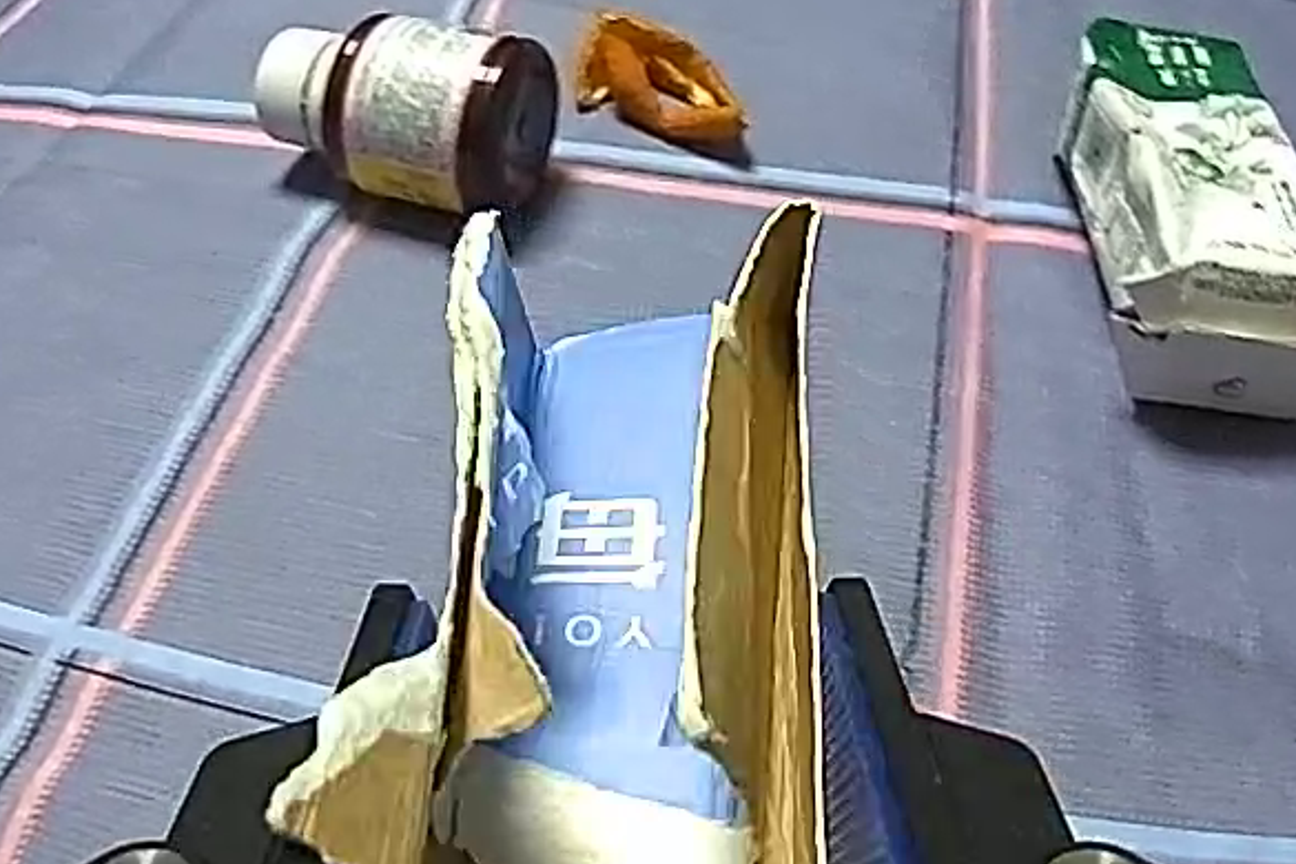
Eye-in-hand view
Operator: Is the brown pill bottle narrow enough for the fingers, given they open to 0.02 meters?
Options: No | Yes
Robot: No
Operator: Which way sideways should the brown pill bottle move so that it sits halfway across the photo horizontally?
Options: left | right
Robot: right
